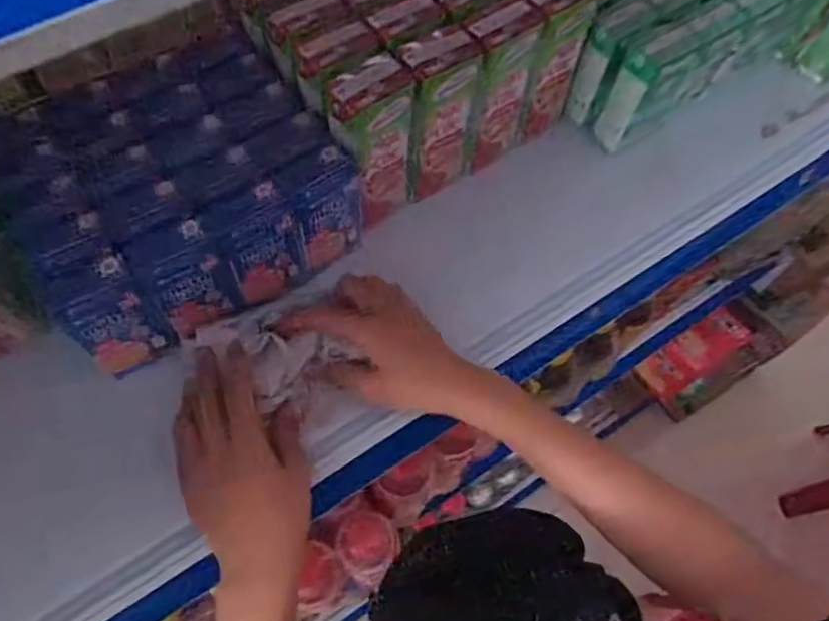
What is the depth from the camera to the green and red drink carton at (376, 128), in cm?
41.3
